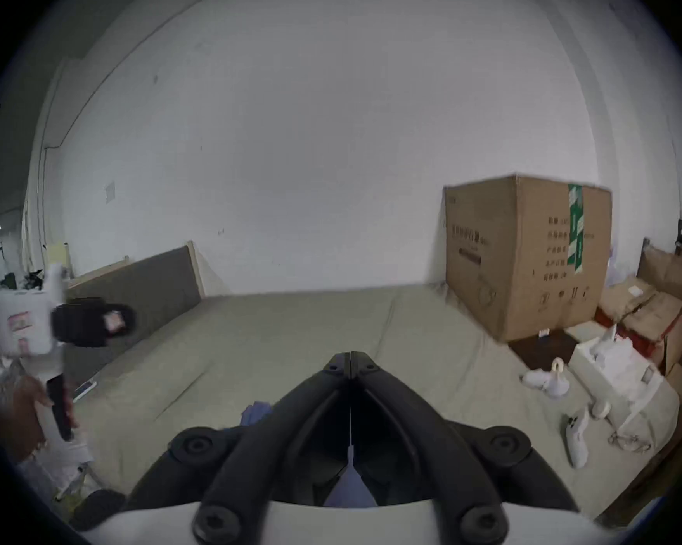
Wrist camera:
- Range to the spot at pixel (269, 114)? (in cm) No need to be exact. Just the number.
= 95
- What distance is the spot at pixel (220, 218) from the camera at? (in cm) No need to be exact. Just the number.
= 116
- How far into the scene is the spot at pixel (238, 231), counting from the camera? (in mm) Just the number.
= 1170
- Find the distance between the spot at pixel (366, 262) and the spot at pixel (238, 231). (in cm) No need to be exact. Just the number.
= 75
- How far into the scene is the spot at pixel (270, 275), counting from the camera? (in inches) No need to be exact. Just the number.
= 48
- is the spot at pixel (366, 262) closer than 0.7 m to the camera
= No.
